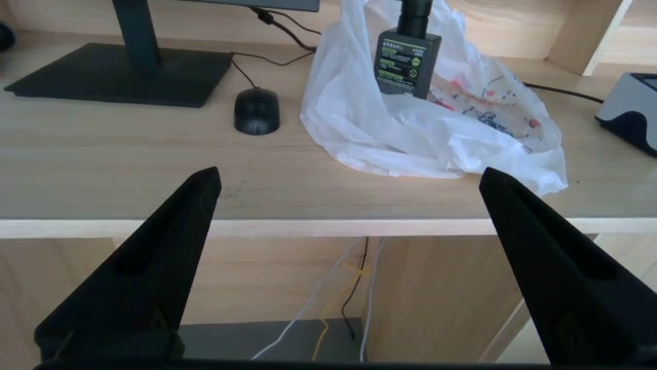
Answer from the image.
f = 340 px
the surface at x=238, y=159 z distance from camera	13 inches
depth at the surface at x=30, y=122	14 inches
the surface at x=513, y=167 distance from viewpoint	11 inches
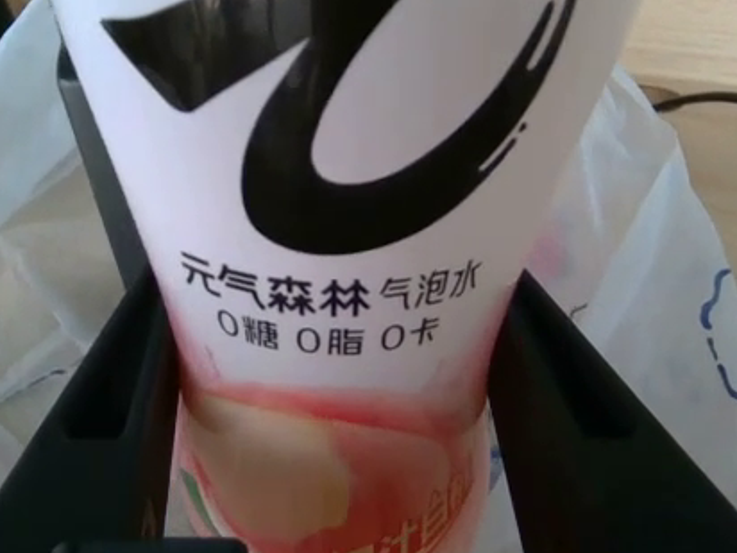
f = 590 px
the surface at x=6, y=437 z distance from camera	6 inches
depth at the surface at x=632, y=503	3 inches
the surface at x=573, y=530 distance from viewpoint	3 inches
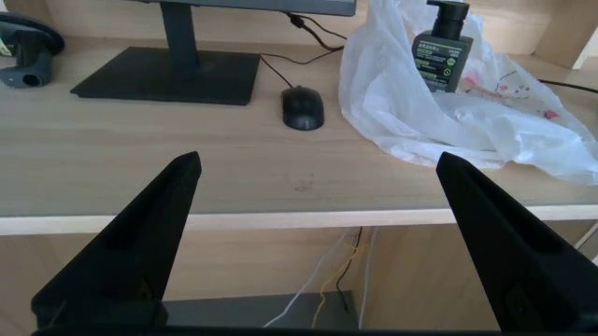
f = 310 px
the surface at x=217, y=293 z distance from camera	45 inches
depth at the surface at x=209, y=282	43 inches
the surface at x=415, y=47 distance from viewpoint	15 inches
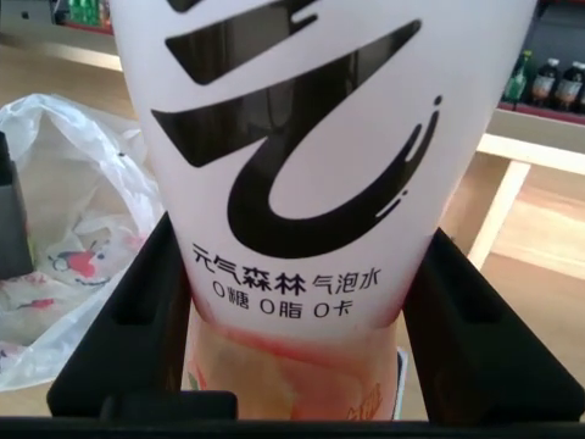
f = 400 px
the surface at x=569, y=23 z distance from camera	67 inches
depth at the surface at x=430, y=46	2 inches
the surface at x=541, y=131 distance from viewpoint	17 inches
